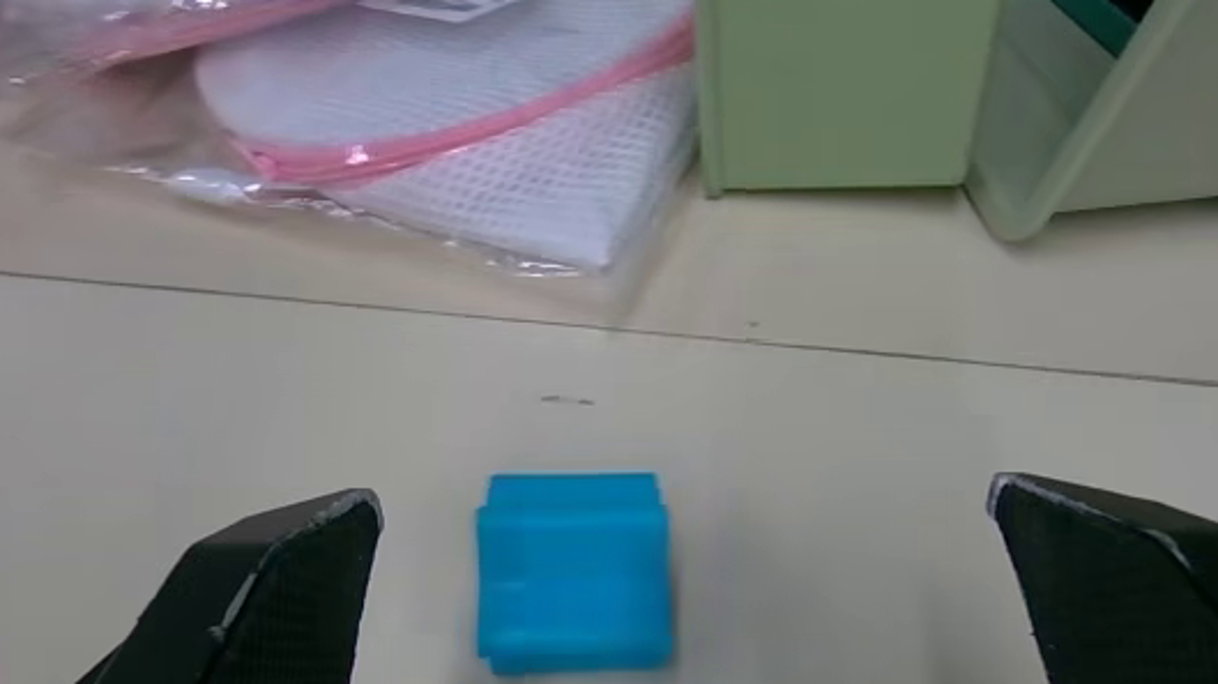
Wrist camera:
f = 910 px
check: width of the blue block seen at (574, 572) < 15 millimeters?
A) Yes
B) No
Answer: B
